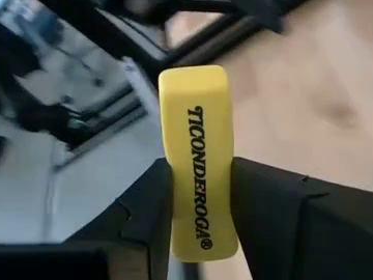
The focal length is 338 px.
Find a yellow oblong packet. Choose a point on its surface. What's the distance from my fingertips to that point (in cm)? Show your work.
Where the fingertips would meet: pixel (205, 174), depth ~ 10.9 cm
Yellow oblong packet: pixel (198, 165), depth ~ 9.7 cm
Ahead = object depth - fingertip depth = 9.7 - 10.9 = -1.2 cm
Right of the fingertips ~ -0.3 cm
Down from the fingertips ~ -0.5 cm
Distance = sqrt(ahead**2 + right**2 + down**2) = sqrt((-1.2)**2 + (-0.3)**2 + (-0.5)**2) = 1.3 cm
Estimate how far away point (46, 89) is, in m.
3.186
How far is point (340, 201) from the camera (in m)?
0.062
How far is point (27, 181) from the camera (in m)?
2.749
